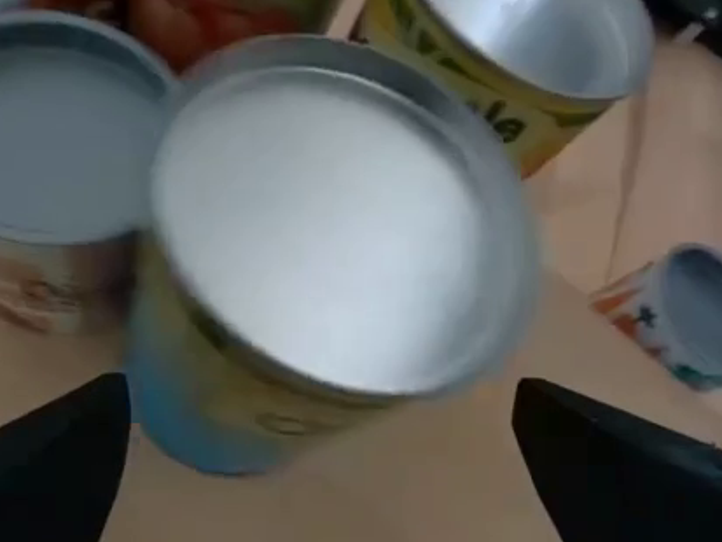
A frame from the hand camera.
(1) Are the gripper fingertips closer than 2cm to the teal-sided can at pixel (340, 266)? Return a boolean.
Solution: false
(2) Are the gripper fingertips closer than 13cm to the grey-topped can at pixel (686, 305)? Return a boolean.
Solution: false
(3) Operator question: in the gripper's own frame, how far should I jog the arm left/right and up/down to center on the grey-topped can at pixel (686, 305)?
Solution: right by 16.4cm, down by 2.5cm
